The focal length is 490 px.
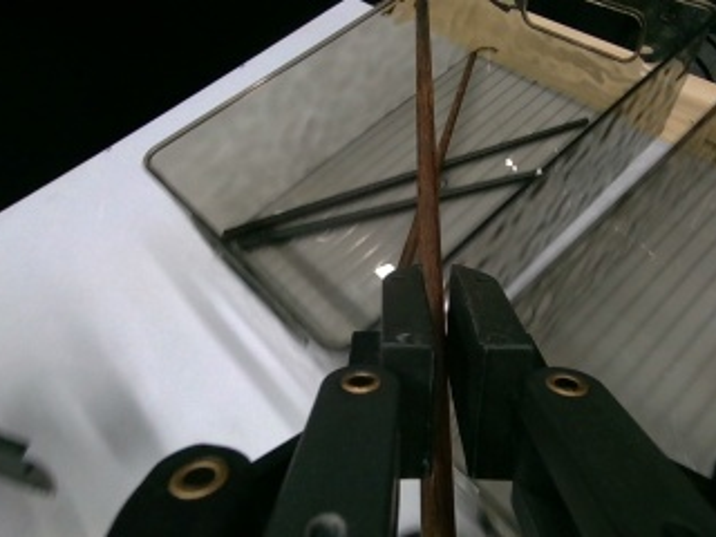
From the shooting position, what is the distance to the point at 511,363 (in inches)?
2.83

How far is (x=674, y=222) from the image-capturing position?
0.253m

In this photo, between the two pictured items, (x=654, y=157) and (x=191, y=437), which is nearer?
(x=191, y=437)

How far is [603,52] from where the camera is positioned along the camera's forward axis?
0.963 ft

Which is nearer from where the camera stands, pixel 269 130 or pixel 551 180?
pixel 551 180

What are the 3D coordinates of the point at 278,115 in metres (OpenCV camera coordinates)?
(-0.046, -0.089, 0.284)

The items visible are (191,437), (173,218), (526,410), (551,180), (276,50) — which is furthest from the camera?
(276,50)

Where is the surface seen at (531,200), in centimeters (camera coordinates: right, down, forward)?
(7.3, -2.9, 20.0)

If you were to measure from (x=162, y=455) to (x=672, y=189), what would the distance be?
281mm

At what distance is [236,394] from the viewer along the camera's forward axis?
0.250m

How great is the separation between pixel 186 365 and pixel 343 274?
0.097 m

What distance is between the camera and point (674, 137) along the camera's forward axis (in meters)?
0.286

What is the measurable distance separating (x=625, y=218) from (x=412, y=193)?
0.428 feet

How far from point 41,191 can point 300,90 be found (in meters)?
0.223

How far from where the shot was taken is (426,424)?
0.076 meters

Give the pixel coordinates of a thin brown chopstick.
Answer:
(426, 144)

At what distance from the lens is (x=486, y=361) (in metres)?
0.072

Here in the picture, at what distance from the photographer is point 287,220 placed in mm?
302
